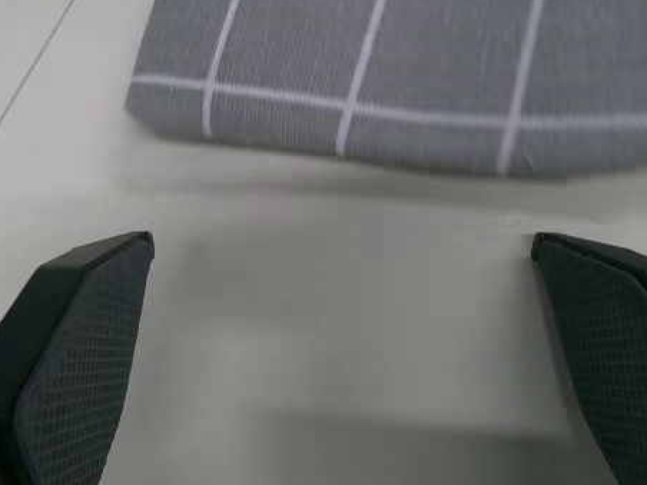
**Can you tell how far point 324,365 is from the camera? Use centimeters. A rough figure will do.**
around 11cm

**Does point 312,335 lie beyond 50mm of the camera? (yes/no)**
yes

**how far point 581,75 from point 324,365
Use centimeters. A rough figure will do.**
around 7cm

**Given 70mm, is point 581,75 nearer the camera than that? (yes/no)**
no

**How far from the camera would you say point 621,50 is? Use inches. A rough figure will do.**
around 4in

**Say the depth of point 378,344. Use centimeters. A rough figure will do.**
around 11cm

